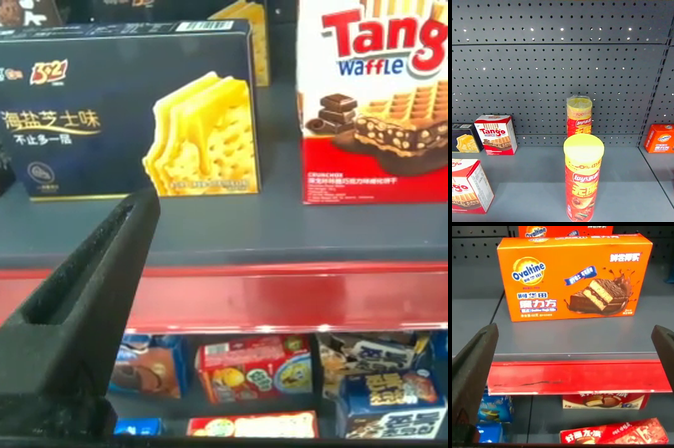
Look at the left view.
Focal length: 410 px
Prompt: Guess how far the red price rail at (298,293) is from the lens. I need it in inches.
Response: 8.9 in

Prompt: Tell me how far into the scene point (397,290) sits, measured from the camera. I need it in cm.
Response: 22.0 cm

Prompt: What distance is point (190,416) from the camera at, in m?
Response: 0.555 m

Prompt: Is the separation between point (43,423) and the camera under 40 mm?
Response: no

